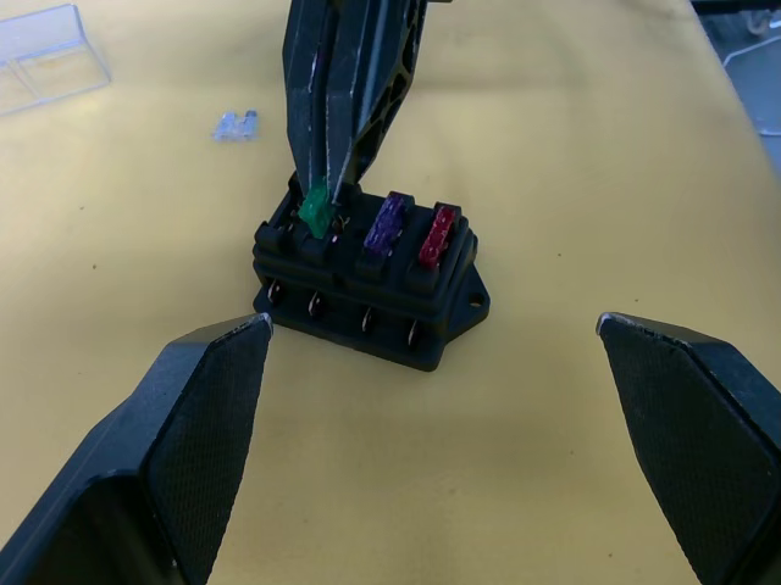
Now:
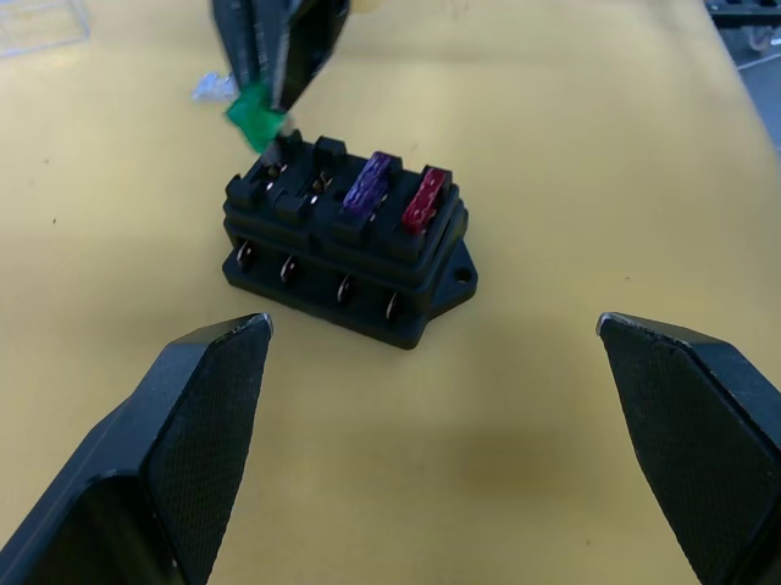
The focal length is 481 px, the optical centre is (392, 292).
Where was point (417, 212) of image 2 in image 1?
[432, 249]
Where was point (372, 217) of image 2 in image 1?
[390, 252]
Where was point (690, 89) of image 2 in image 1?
[683, 105]
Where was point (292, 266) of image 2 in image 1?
[318, 301]
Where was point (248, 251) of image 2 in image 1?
[277, 289]
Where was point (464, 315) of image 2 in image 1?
[479, 336]
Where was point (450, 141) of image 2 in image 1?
[458, 169]
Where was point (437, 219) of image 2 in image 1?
[450, 251]
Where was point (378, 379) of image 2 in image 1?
[403, 401]
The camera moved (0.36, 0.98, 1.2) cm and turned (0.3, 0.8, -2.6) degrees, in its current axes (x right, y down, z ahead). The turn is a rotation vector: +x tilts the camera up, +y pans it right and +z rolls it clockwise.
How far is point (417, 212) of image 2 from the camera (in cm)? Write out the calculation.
Match in image 1: (432, 249)
Lens distortion: small
Without the rotation = (432, 249) rotated by (-0.3, -0.8, 2.6) degrees = (427, 253)
Parallax in y = 253 - 212 = 41 px
Pixels from centre = 253 - 292 = -39 px
Depth = (focal length · move down - pixels from centre · move ahead) / parallax = (481 · 0.98 - (-39) · 1.2) / 41 = (471.38 - (-46.8)) / 41 = 518.18 / 41 = 12.6 cm
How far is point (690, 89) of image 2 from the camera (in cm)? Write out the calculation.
Match in image 1: (683, 105)
Lens distortion: small
Without the rotation = (683, 105) rotated by (-0.3, -0.8, 2.6) degrees = (681, 123)
Parallax in y = 123 - 89 = 34 px
Pixels from centre = 123 - 292 = -169 px
Depth = (focal length · move down - pixels from centre · move ahead) / parallax = (481 · 0.98 - (-169) · 1.2) / 34 = (471.38 - (-202.8)) / 34 = 674.18 / 34 = 19.8 cm
